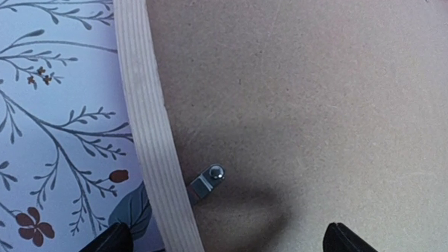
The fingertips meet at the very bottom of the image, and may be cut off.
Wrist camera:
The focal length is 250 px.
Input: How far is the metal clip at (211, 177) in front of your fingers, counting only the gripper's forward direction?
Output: 2.5 cm
